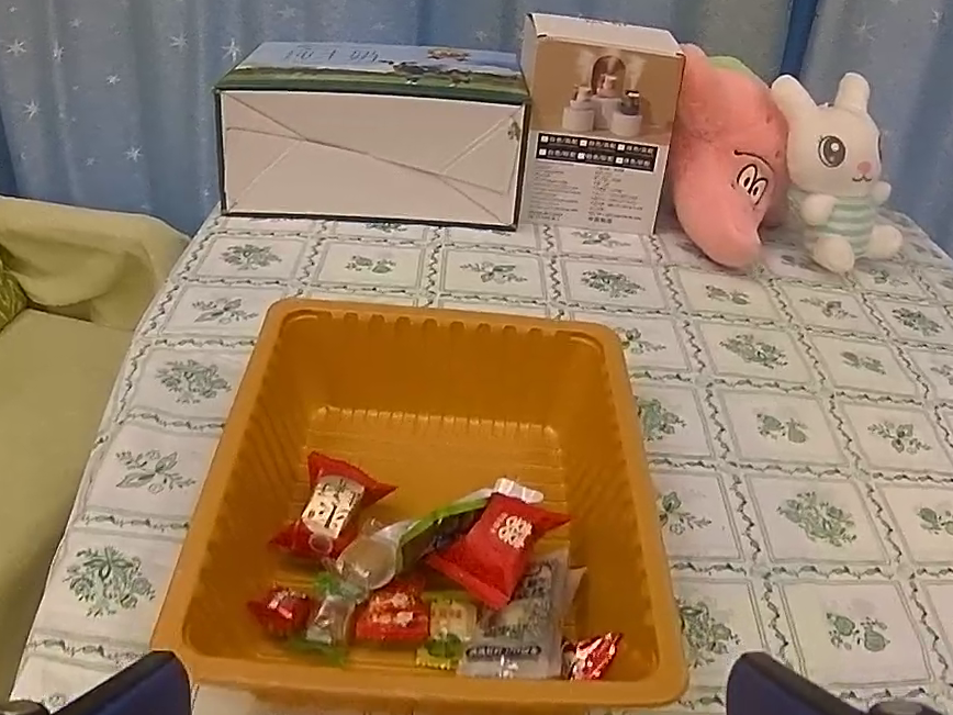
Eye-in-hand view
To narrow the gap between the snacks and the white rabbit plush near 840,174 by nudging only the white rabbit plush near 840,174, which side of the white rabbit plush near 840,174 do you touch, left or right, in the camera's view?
Right.

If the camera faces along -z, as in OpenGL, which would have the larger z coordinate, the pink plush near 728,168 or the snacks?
The snacks.

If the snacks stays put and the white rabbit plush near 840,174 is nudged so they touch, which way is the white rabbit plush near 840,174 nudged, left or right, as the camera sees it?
Left.

